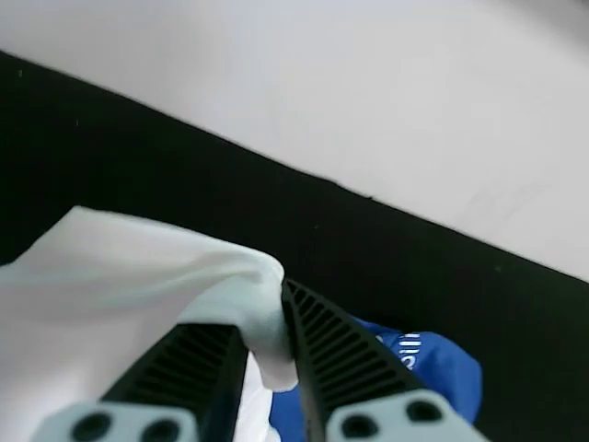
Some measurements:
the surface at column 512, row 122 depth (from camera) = 0.41 m
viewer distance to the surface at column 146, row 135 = 0.38 m
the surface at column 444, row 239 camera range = 0.44 m
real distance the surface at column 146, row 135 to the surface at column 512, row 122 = 0.35 m
